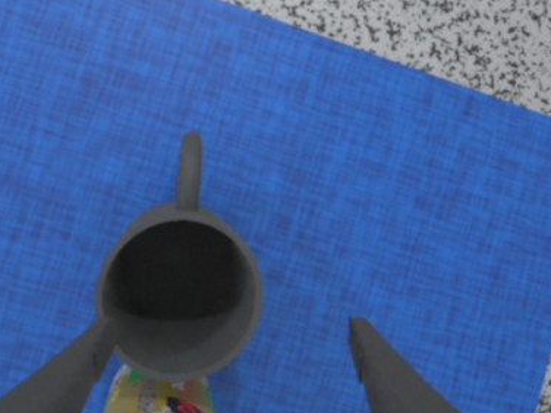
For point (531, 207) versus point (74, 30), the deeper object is point (531, 207).
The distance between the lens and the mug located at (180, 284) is 30.8 cm.
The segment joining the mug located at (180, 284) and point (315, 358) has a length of 9.1 cm.
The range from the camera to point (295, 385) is 32.8 cm.
